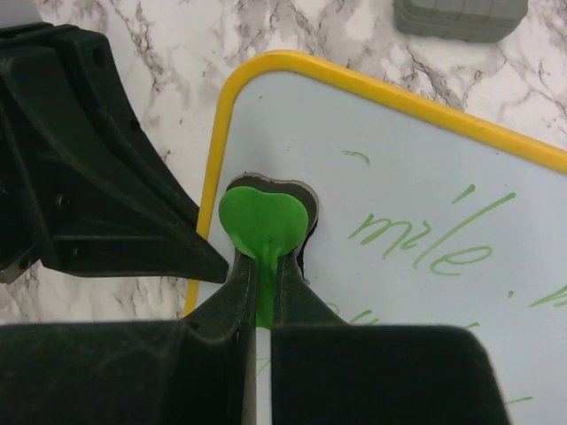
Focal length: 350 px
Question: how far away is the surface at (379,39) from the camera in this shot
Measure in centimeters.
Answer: It's 36.1 cm away.

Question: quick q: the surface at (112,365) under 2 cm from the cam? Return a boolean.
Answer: false

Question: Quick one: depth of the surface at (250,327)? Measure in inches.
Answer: The camera is 2.9 in from the surface at (250,327).

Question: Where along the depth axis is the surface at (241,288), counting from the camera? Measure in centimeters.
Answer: Close to 10.3 cm.

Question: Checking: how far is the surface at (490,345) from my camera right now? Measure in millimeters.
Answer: Estimated at 166 mm.

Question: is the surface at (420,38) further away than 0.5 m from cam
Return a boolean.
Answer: false

